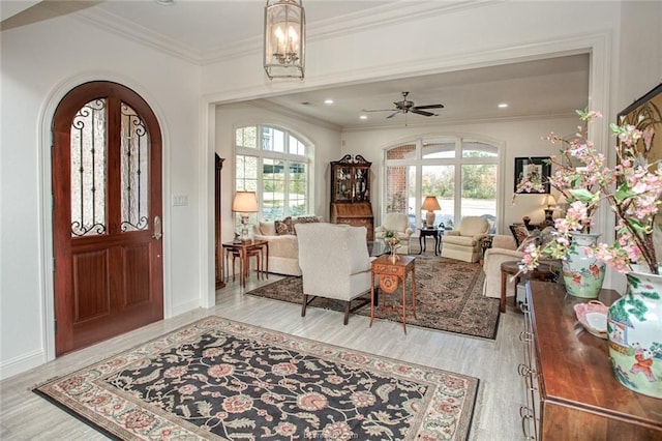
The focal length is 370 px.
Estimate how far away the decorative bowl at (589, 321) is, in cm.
155.8
